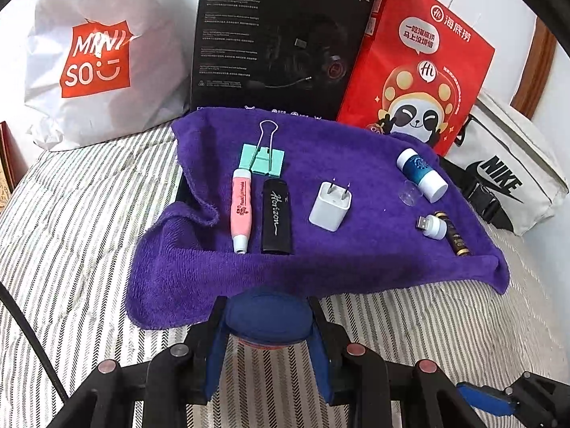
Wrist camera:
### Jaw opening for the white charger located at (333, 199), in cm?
2.7 cm.

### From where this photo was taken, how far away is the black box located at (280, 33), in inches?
8.5 in.

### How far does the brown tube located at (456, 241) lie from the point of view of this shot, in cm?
22.0 cm.

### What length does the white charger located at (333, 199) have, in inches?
1.5 in.

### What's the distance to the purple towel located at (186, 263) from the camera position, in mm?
130 mm.

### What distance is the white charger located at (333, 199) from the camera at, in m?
0.188 m.

